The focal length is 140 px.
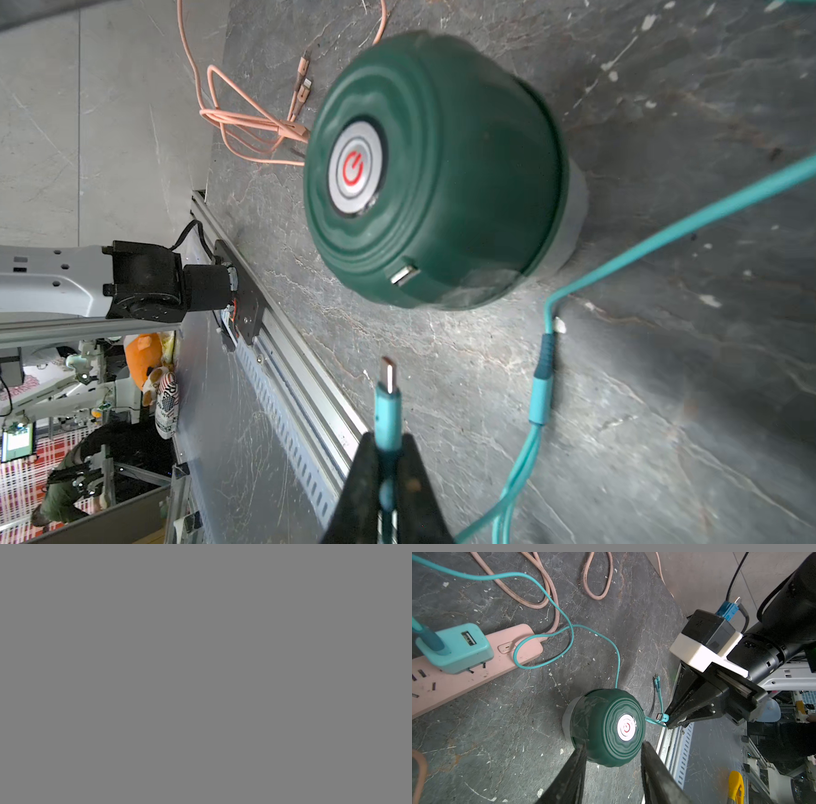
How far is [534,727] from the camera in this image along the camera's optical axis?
0.201m

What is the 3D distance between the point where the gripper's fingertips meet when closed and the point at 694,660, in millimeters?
101

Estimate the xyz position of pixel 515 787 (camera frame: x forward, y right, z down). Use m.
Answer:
(0.178, -0.124, 0.136)

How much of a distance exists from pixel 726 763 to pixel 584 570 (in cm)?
73.1

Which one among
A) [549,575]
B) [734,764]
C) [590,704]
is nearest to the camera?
[590,704]

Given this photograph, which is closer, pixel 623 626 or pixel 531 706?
pixel 531 706

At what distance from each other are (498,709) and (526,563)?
0.225 m

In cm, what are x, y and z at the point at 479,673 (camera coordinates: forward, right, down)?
(15.8, -15.0, 0.2)

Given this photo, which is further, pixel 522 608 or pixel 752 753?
pixel 752 753

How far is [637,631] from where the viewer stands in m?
0.370

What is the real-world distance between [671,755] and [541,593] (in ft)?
1.437

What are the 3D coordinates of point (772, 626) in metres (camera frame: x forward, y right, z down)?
(0.151, 0.171, -0.046)

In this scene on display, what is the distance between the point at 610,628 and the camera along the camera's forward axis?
0.318 m

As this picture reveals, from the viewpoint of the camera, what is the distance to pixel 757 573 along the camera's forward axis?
0.431m

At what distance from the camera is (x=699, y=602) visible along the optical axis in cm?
55.6

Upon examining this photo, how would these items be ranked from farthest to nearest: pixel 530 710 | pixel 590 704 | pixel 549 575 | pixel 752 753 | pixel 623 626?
pixel 752 753
pixel 623 626
pixel 549 575
pixel 530 710
pixel 590 704

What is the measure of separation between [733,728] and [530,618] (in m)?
0.815

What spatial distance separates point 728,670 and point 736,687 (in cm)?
1.9

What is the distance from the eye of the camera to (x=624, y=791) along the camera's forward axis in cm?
26.4

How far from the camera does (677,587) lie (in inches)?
21.69

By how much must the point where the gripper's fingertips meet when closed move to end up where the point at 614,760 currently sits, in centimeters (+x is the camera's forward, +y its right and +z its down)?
(4.8, 0.1, 3.4)

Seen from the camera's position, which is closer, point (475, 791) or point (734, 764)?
point (475, 791)

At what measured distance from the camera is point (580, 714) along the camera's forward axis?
158 millimetres

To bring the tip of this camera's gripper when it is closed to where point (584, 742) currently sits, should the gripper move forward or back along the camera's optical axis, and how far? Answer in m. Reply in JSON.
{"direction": "forward", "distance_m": 0.052}

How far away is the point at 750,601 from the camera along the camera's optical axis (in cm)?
48.3

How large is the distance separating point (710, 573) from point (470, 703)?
0.685m

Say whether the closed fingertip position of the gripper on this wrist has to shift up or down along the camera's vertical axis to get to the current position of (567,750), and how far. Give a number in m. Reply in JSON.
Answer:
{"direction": "down", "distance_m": 0.064}
